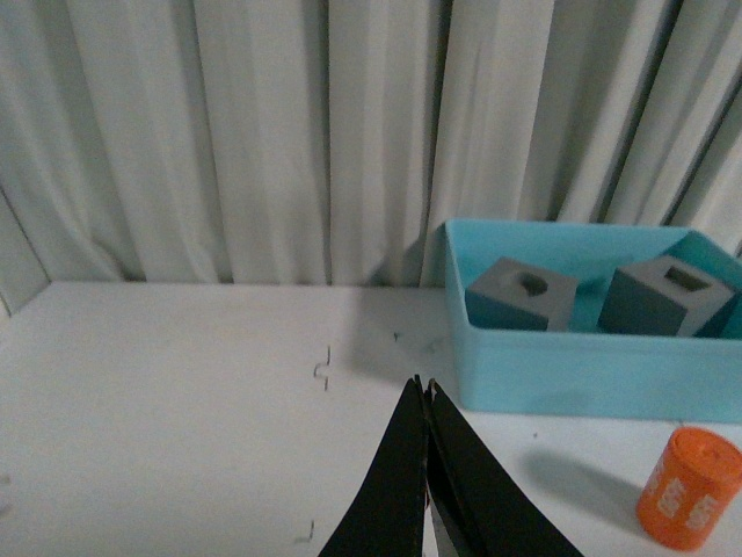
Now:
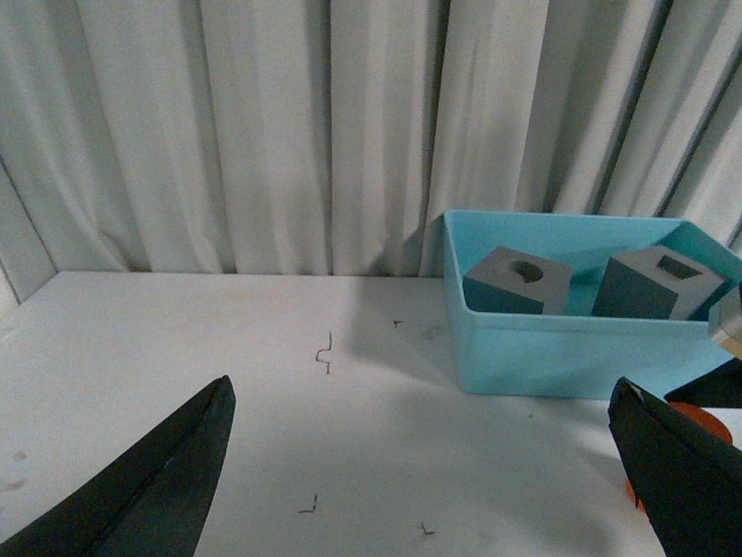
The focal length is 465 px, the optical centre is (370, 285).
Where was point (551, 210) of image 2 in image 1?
[556, 218]
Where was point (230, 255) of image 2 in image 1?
[226, 265]
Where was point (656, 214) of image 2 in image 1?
[664, 221]
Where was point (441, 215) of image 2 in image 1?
[442, 224]
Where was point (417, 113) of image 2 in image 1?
[418, 120]
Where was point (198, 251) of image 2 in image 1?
[194, 260]
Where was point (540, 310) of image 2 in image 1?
[545, 325]
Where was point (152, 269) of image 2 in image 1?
[146, 279]
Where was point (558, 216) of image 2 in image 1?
[563, 225]
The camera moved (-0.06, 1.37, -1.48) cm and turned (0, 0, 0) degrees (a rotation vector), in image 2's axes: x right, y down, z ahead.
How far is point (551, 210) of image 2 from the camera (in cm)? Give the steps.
Match in image 1: (556, 218)
Lens distortion: small
Without the rotation = (556, 218) rotated by (0, 0, 0) degrees = (556, 218)
Parallax in y = 218 - 210 = 8 px, too small to triangulate
Estimated depth ≈ 61.7 cm
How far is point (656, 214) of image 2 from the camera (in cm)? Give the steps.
Match in image 1: (664, 221)
Lens distortion: small
Without the rotation = (664, 221) rotated by (0, 0, 0) degrees = (664, 221)
Parallax in x = 664 - 656 = 8 px, too small to triangulate
Estimated depth ≈ 60.9 cm
